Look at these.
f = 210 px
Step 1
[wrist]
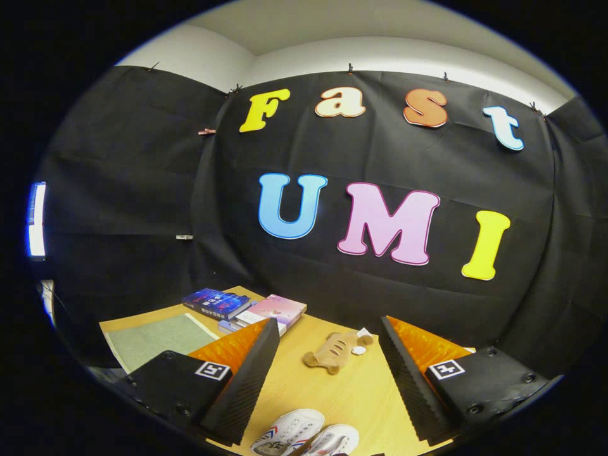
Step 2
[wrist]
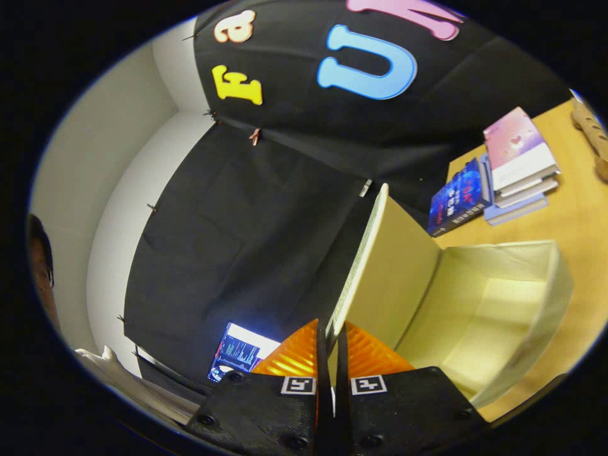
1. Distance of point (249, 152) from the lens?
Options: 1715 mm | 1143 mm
1143 mm
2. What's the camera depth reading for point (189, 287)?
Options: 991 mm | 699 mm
991 mm
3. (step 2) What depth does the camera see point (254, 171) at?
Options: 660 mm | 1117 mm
1117 mm
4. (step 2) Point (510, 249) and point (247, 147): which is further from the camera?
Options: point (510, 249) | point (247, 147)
point (247, 147)
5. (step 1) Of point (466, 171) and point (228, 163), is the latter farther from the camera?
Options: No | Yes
Yes
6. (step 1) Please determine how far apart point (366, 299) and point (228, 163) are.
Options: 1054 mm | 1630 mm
1054 mm
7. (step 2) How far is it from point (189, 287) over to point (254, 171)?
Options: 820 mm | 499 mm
820 mm
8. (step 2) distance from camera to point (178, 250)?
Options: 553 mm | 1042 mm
1042 mm
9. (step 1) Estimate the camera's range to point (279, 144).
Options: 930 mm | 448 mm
930 mm
